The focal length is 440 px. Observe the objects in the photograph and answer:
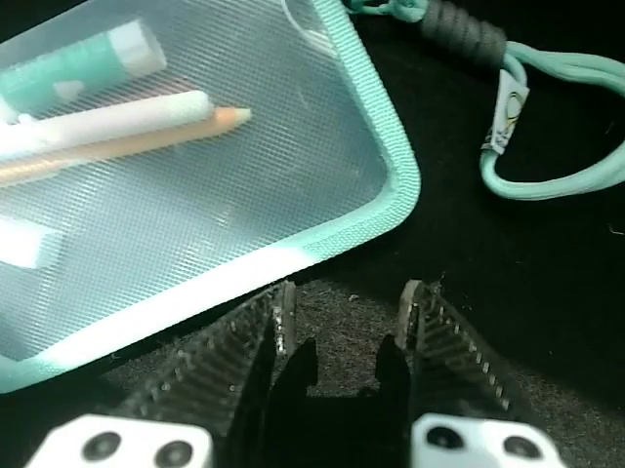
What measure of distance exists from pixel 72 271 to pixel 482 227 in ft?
0.570

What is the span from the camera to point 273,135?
7.17 inches

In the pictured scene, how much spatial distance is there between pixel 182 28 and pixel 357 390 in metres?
0.167

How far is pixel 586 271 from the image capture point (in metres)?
0.185

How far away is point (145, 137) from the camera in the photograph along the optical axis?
0.584ft

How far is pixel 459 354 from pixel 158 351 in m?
0.137

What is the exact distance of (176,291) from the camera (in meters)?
0.185

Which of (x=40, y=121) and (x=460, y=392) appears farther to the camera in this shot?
(x=40, y=121)

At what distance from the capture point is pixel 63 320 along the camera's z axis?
190 mm

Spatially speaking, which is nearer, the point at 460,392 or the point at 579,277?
the point at 460,392

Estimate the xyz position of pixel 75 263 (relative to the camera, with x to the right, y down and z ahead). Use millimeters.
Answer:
(-99, 15, 189)

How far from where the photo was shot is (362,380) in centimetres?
19.2

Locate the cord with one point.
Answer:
[571, 67]

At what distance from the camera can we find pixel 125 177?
0.614 ft

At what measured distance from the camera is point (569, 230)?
7.27 inches

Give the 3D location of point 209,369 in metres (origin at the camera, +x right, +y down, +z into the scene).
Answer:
(-0.022, 0.031, 0.098)

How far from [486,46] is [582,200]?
0.244ft
